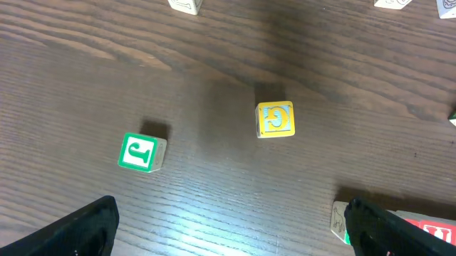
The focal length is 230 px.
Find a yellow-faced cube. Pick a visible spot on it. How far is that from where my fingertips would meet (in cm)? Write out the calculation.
Where the fingertips would meet: pixel (227, 209), depth: about 9.5 cm
Yellow-faced cube: pixel (274, 116), depth: about 20.2 cm
Forward = object depth - fingertip depth = 20.2 - 9.5 = 10.7 cm
Right of the fingertips: about 4.0 cm
Down from the fingertips: about -4.4 cm
Distance = sqrt(forward^2 + right^2 + down^2) = sqrt(10.7^2 + 4.0^2 + (-4.4)^2) = 12.2 cm
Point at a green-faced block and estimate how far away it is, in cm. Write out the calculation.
Pixel: (143, 148)
Edge pixels: (122, 148), (163, 157)
Span in the image = sqrt((163 - 122)^2 + (157 - 148)^2) = 42 px
Actual span: about 3.8 cm
Distance = focal length * actual span / span in the image = 230 * 3.8 / 42 = 20.8 cm
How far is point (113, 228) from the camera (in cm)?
9.5
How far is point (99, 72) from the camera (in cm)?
23.9
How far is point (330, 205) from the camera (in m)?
0.225
